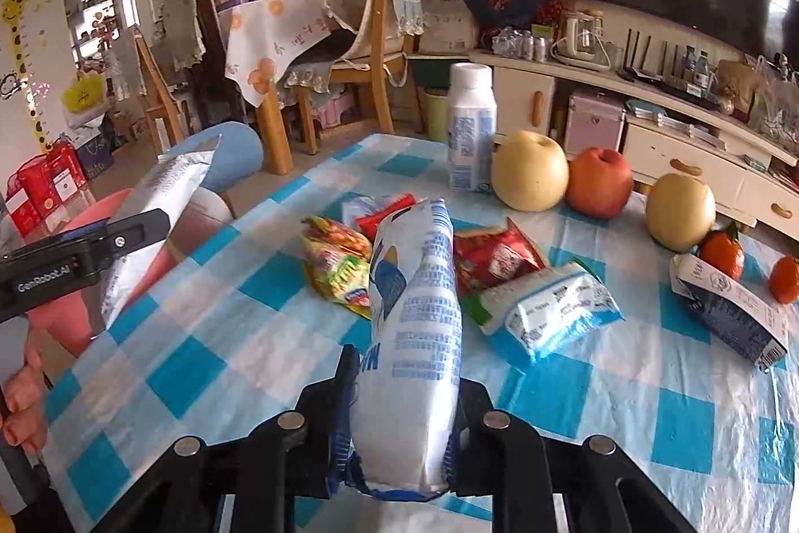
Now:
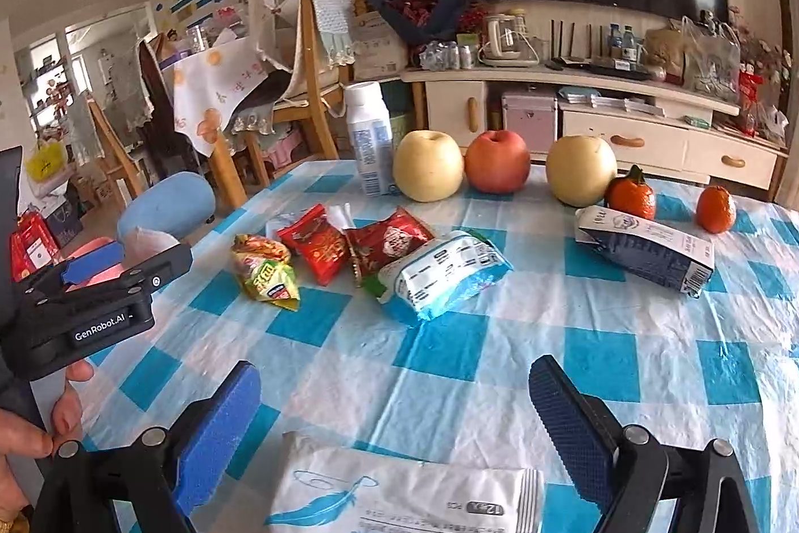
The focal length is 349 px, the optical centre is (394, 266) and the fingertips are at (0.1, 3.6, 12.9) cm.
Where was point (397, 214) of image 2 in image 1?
[510, 230]
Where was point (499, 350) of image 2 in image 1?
[600, 406]
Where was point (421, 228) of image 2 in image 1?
[532, 250]
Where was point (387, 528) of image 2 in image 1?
out of view
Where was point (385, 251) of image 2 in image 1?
[492, 270]
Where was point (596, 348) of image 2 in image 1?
[683, 415]
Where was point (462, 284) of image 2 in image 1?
[572, 325]
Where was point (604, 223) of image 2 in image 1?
[702, 279]
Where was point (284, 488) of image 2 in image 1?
out of view
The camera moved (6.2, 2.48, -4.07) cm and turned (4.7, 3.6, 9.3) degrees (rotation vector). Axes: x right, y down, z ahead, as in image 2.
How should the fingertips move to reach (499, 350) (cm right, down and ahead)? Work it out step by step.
In image 1: (600, 406)
Lens distortion: too large to triangulate
Depth by eye ≈ 21.9 cm
Right of the camera ≈ 6.9 cm
Down from the camera ≈ 5.6 cm
From the fingertips = (right, down, depth) − fingertips = (6.9, 5.6, 21.9) − (0.1, 3.6, 12.9) = (6.8, 2.0, 9.0) cm
Would closing now pinch that exact spot? no
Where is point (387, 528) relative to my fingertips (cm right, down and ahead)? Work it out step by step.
In image 1: out of view, so can't triangulate
Depth by eye ≈ 12.8 cm
Right of the camera ≈ -0.3 cm
Down from the camera ≈ 12.2 cm
From the fingertips = (right, down, depth) − fingertips = (-0.3, 12.2, 12.8) − (0.1, 3.6, 12.9) = (-0.4, 8.6, -0.1) cm
Would closing now pinch that exact spot? no
